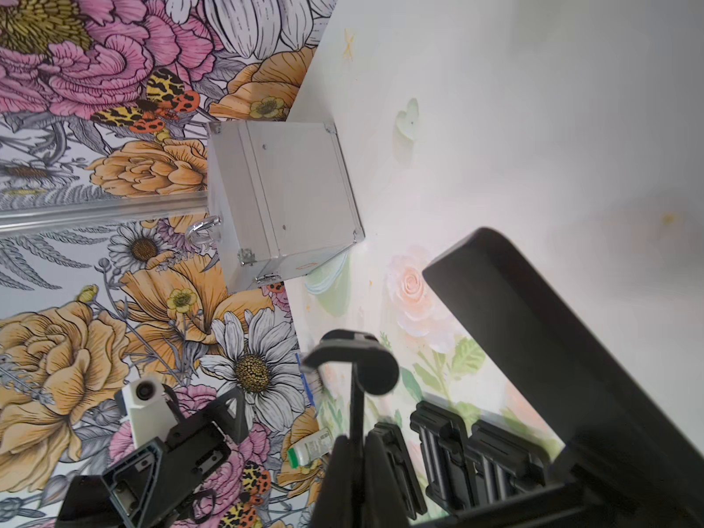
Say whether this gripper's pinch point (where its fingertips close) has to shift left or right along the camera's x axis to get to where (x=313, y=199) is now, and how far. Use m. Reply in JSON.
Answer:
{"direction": "left", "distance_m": 0.051}

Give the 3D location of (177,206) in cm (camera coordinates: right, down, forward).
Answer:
(-42.9, -13.1, 74.0)

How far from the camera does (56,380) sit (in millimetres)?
628

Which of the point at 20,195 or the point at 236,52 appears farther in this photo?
the point at 20,195

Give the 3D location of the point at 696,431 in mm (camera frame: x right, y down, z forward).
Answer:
(190, 86, 156)

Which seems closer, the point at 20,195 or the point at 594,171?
the point at 594,171

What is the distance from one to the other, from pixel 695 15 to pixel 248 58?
43.4 centimetres

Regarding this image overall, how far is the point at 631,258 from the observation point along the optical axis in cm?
17.0

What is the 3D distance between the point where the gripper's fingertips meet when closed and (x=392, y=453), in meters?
0.385

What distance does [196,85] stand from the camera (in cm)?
43.6

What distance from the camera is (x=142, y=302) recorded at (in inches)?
27.84

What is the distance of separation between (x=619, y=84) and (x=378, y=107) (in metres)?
0.223

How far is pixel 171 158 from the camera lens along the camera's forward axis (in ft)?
1.933

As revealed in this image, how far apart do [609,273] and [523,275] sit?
0.134 m

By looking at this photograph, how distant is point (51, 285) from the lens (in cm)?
64.5

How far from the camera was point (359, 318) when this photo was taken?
18.47 inches

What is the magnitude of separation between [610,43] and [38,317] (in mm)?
954

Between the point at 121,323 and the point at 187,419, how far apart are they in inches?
17.77

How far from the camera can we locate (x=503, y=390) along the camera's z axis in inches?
10.35

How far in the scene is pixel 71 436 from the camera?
24.68 inches

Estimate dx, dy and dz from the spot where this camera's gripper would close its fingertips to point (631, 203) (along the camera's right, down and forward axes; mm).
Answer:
(156, -86, 73)

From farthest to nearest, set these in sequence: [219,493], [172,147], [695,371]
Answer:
[219,493] > [172,147] > [695,371]

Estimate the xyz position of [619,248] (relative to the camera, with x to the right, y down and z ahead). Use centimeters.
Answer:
(15.9, -0.8, 17.4)

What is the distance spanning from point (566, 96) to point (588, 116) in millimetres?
18

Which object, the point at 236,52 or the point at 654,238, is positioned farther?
the point at 236,52

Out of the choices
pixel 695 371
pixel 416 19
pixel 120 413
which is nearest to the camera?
pixel 695 371

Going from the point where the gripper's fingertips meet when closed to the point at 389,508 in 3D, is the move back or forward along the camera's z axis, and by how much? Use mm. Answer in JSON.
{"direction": "back", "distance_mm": 33}
